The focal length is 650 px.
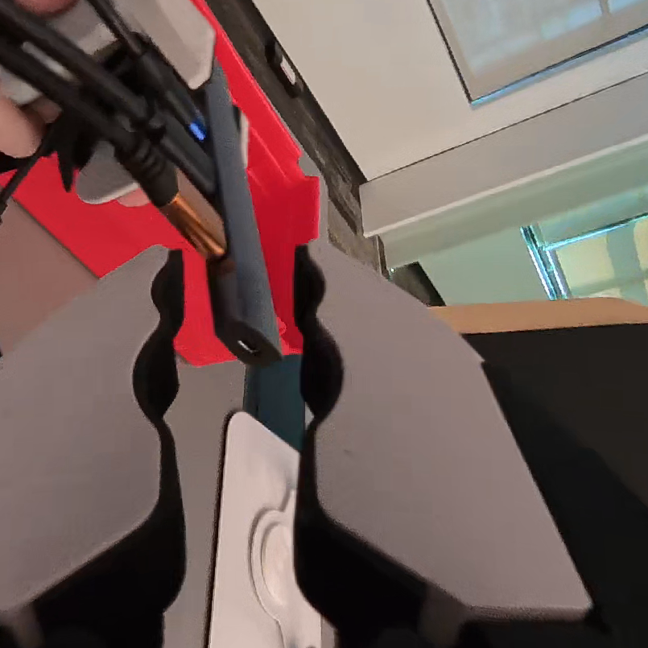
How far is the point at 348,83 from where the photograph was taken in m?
3.363

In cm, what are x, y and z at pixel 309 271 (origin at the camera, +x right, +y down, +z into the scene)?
(-0.3, -1.0, 11.9)

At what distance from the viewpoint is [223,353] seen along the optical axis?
1.637 feet

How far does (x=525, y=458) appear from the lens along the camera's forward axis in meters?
0.085

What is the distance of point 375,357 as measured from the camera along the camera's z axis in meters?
0.099

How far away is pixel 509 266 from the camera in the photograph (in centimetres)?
466.4

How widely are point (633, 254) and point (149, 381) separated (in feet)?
16.768

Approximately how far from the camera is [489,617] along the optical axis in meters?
0.067

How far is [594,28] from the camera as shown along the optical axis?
3.284 m

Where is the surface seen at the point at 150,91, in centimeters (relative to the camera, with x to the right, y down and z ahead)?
(-4.3, -5.8, 15.4)

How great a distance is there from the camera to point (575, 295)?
200.86 inches

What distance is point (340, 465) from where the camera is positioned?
81 mm

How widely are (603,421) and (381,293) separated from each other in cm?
41.2

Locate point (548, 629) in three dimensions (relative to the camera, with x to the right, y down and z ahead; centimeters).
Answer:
(2.1, 2.9, 6.7)
